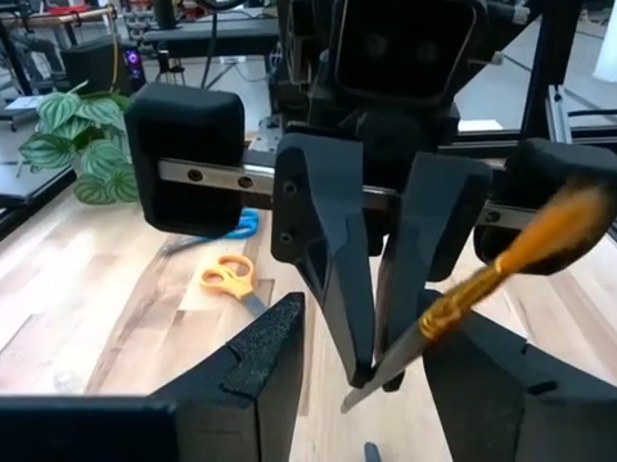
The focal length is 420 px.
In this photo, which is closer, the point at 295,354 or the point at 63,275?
the point at 295,354

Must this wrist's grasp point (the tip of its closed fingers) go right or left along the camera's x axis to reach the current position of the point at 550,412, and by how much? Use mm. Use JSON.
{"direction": "right", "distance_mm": 17}

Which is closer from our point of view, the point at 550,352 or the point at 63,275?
the point at 550,352

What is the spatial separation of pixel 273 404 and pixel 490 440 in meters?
0.037

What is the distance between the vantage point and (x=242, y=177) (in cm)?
16.5

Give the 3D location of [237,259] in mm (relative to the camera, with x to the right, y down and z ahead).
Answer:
(-76, 31, 450)

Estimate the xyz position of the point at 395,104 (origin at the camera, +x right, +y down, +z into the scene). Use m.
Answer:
(0.034, -0.050, 0.163)

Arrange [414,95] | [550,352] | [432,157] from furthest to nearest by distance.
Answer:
[550,352] → [414,95] → [432,157]

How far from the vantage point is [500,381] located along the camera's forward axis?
0.064 meters

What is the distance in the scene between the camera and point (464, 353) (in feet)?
0.250

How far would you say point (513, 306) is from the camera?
36.3cm

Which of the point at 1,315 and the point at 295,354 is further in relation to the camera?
the point at 1,315

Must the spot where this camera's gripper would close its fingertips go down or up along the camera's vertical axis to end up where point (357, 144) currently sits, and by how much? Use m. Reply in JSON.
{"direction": "up", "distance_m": 0.050}

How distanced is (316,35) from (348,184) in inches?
5.72

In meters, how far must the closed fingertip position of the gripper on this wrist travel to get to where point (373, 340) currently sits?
0.011

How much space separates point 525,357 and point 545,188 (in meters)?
0.112

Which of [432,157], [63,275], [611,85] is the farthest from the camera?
[611,85]

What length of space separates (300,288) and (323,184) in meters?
0.281

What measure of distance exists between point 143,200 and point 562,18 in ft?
1.949

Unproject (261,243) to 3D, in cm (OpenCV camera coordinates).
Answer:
(-5.3, 1.4, 48.1)

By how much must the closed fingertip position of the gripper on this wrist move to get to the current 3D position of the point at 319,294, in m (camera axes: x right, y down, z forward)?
(-0.010, 0.002, 0.035)

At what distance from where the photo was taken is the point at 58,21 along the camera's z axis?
4041mm

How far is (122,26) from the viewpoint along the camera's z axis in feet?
14.143

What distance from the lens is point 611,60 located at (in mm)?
3326

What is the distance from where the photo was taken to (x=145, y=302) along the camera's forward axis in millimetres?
409

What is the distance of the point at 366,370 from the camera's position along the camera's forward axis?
4.17 inches

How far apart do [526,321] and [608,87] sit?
12.992ft
